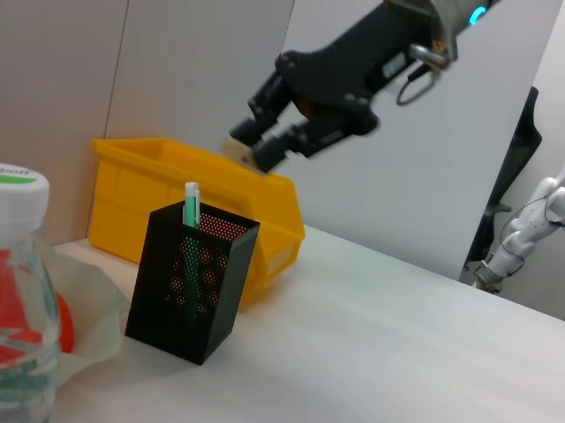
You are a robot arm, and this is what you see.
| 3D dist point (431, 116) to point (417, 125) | 0.026 metres |
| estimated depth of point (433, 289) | 0.781 metres |
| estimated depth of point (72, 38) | 0.511 metres |
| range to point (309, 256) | 0.780 metres |
